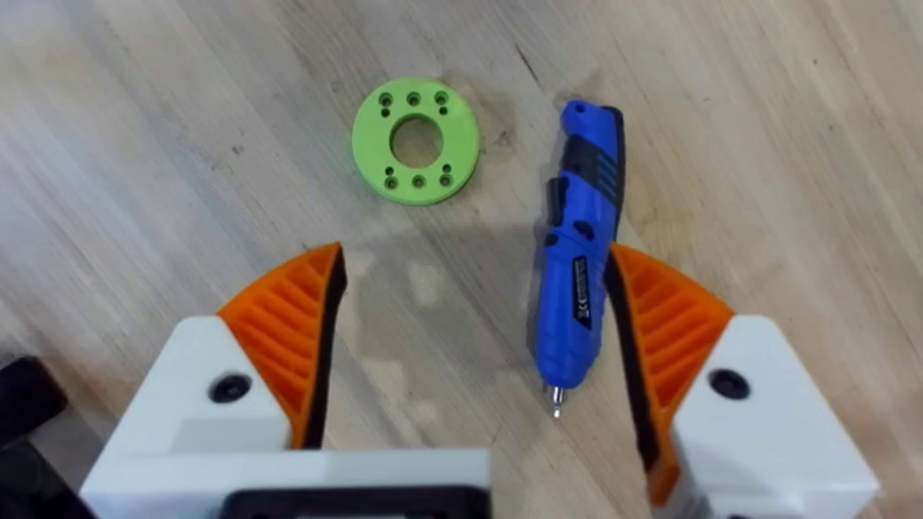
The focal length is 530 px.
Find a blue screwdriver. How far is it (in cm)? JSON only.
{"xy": [587, 185], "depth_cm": 33.7}
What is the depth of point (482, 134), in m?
0.37
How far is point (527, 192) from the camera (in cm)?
37.9
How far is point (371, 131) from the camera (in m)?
0.35
